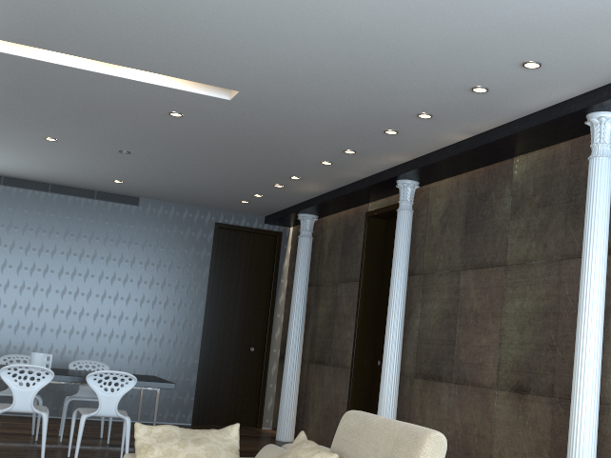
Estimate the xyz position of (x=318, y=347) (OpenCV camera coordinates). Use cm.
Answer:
(16, 149, 1063)

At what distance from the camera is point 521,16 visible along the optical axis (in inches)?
172

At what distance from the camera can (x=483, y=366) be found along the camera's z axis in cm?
687

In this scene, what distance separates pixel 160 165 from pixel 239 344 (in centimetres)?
359

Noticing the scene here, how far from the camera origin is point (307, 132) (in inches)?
285

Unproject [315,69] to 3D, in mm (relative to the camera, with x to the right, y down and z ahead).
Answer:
(69, -1044, 5579)

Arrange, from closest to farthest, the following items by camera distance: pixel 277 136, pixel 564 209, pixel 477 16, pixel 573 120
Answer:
pixel 477 16 < pixel 573 120 < pixel 564 209 < pixel 277 136

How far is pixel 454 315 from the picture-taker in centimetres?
746

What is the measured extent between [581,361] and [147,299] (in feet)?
24.3

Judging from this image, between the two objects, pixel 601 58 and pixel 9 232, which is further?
pixel 9 232

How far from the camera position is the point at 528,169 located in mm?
6674

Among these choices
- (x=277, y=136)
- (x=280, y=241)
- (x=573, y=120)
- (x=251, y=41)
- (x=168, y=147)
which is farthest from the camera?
(x=280, y=241)

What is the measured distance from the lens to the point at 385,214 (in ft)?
30.9

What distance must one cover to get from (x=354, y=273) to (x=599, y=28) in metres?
5.77

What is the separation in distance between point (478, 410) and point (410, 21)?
11.7 ft

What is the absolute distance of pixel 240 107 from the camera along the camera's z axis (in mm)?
6688

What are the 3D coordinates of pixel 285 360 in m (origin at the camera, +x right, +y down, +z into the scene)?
(-0.25, 1.67, 10.73)

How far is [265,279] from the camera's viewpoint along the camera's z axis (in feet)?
40.1

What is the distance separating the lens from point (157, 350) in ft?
37.8

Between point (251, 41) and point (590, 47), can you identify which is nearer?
point (590, 47)

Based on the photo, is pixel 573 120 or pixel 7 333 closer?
pixel 573 120

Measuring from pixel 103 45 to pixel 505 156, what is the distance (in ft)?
10.6

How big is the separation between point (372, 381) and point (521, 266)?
339 cm
